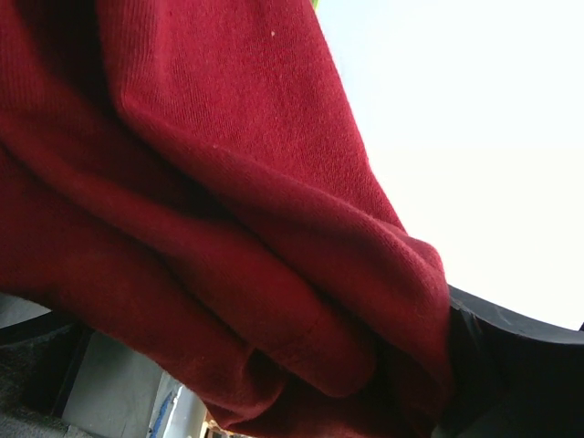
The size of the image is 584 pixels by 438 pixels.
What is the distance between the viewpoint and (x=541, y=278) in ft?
2.449

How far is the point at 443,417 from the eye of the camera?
0.310 ft

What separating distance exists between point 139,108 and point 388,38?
69.4 centimetres

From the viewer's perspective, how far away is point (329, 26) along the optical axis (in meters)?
0.659

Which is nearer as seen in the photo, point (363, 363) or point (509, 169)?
point (363, 363)

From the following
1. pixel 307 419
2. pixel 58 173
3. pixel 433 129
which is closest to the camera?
pixel 58 173

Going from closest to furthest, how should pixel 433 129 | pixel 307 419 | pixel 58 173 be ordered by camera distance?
pixel 58 173
pixel 307 419
pixel 433 129

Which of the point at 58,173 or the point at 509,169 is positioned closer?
the point at 58,173

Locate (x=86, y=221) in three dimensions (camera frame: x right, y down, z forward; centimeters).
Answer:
(-4.6, 0.0, 7.9)

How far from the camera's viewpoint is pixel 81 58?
7.5cm

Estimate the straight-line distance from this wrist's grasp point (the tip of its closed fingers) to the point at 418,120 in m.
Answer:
0.632

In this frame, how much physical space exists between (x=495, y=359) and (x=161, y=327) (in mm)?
72

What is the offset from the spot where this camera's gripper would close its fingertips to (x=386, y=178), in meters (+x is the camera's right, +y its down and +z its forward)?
(0.192, -0.104, 0.574)

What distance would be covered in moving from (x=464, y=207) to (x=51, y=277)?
0.766 m

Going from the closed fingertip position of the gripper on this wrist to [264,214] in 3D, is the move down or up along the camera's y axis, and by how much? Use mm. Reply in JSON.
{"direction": "up", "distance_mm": 20}

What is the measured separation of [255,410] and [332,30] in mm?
702

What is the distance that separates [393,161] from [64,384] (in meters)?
0.706

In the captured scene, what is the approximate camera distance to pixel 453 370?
89 mm

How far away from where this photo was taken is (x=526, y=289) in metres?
0.755

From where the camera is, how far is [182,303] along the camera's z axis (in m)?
0.083

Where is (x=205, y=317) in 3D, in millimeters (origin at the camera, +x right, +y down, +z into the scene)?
(-21, 23, 85)

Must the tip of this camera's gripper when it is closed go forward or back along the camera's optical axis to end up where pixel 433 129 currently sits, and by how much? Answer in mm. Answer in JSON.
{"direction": "forward", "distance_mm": 544}

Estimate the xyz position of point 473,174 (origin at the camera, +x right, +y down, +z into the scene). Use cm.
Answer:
(35.9, -9.2, 71.0)

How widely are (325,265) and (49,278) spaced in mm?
59

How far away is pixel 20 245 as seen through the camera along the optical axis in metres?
0.074

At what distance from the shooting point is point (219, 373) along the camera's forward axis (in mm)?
85
